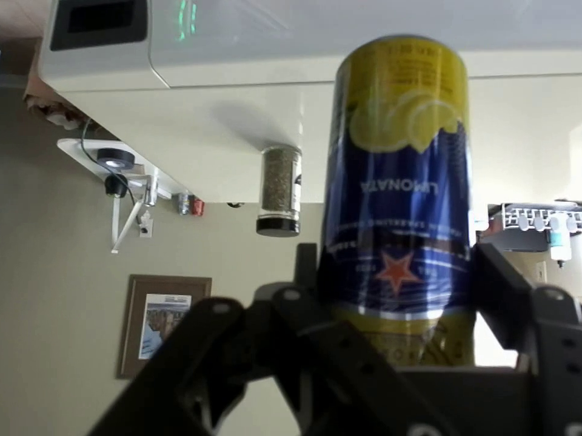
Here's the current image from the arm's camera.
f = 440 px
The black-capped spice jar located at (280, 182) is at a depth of 44 centimetres.
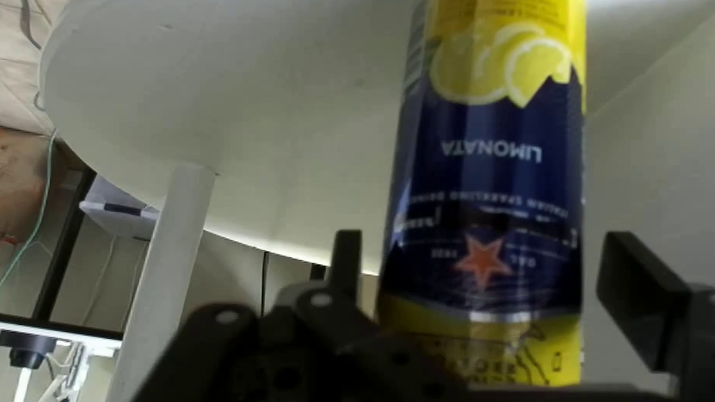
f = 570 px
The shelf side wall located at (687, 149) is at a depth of 19 centimetres.
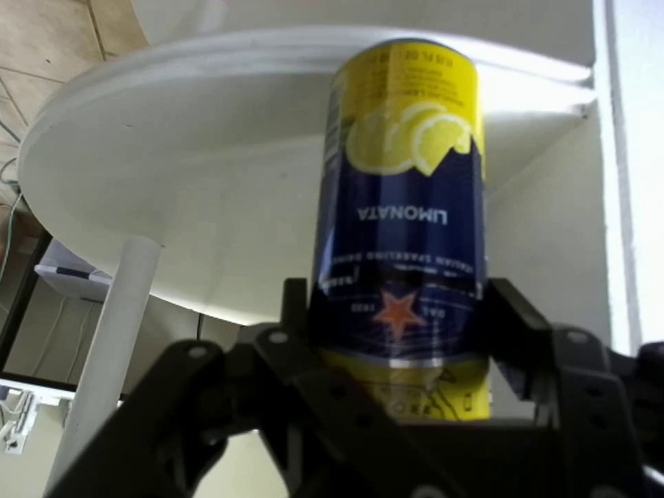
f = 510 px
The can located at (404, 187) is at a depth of 15 centimetres.
